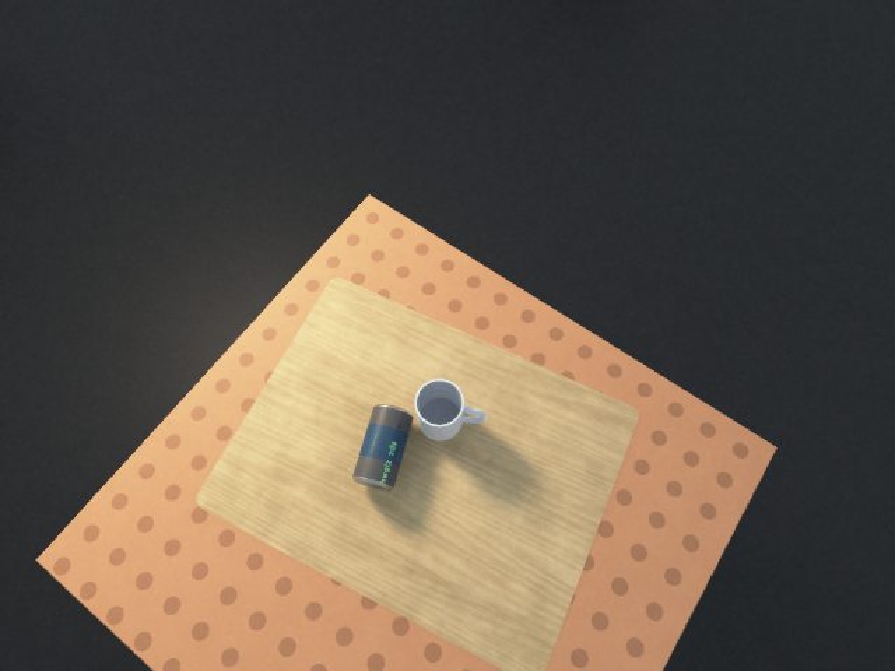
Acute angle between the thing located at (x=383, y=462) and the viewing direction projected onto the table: 14 degrees
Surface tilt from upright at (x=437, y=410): 90 degrees
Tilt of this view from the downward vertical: 22 degrees
